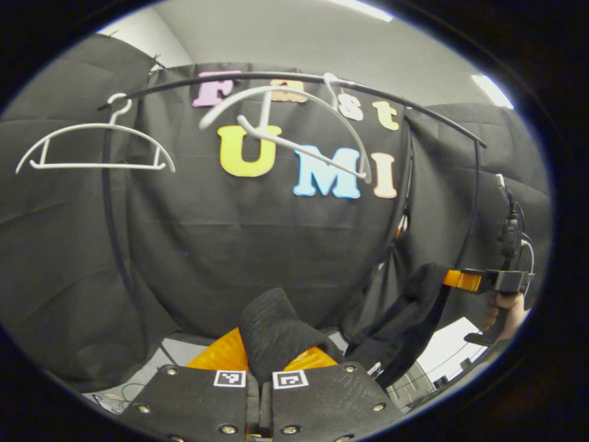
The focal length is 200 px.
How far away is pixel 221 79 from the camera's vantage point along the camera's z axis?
9.59 inches

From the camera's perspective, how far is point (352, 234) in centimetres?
76.1

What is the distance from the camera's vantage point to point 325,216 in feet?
2.360

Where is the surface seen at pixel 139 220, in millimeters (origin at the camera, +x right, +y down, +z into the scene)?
(-594, -7, 585)

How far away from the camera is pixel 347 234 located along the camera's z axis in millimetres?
757

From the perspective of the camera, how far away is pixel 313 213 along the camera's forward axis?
0.708 meters

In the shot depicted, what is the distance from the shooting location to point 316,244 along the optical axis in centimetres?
74.2

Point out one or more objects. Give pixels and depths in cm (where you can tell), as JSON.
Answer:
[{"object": "black rail", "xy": [296, 77], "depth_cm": 25.4}, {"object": "dark garment", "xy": [275, 328]}]

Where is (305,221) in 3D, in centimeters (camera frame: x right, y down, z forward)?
(4.2, 0.4, 71.1)

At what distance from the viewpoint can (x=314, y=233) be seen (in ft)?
2.391

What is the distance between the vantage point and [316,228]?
0.725 metres
